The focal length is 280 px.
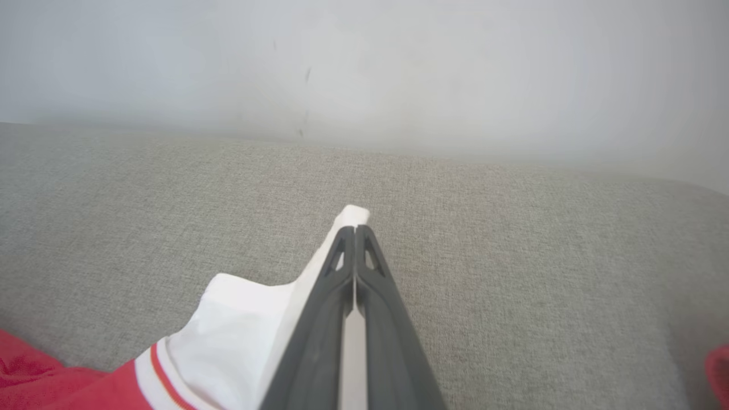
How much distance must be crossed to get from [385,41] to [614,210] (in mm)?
265

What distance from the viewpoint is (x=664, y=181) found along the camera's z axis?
0.240 m

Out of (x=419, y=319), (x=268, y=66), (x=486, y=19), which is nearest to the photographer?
(x=419, y=319)

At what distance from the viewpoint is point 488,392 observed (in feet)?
0.452

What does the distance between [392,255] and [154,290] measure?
153mm

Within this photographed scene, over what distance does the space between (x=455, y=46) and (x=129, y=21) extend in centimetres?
37.7

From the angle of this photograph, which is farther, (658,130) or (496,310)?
(658,130)

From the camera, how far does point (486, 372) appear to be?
0.469 feet

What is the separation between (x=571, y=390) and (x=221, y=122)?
1.596 ft

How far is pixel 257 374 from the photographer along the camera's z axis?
5.65 inches

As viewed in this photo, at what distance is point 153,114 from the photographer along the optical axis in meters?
0.423

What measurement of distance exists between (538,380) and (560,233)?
0.106 metres

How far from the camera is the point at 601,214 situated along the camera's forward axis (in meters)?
0.210

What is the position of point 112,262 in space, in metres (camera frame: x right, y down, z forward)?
(-0.173, 0.026, 0.186)

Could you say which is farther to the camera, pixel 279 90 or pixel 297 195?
pixel 279 90

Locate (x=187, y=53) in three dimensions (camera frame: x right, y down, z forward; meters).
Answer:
(-0.220, -0.213, 0.337)

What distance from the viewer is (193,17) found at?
303 millimetres

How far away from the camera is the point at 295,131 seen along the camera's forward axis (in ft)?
1.339

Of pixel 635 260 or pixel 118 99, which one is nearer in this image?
pixel 635 260

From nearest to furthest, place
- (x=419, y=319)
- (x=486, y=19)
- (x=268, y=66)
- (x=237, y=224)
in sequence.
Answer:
(x=419, y=319) → (x=237, y=224) → (x=486, y=19) → (x=268, y=66)

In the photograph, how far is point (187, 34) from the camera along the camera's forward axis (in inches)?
12.56

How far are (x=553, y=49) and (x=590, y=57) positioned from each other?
0.039m

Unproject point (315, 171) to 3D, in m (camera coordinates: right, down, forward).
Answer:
(-0.044, -0.048, 0.246)
